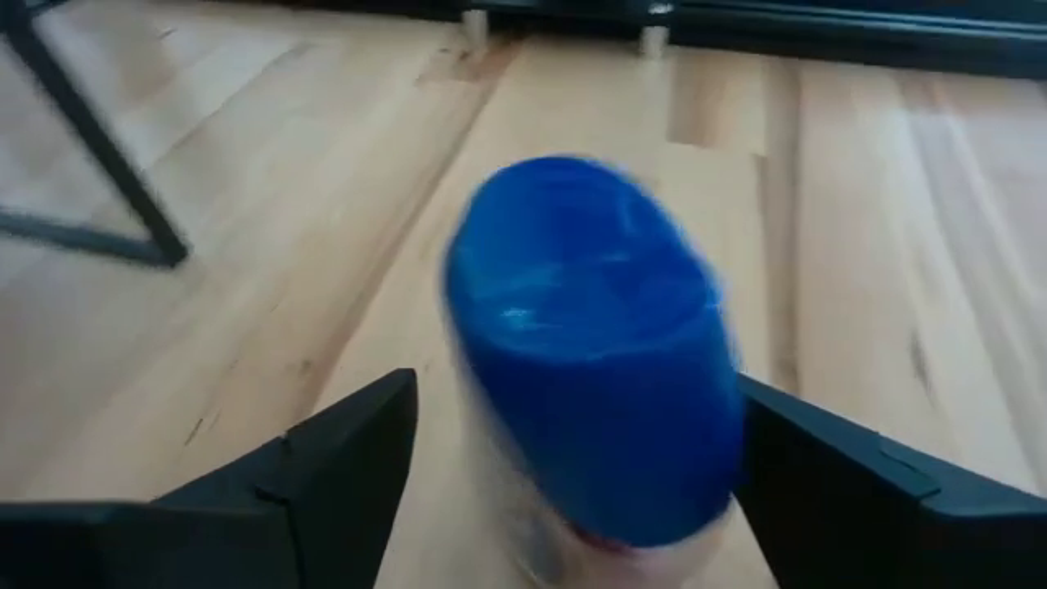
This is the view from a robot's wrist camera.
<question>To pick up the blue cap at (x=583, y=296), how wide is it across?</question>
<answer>Approximately 3.6cm</answer>
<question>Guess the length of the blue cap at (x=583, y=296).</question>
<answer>Approximately 6.5cm</answer>
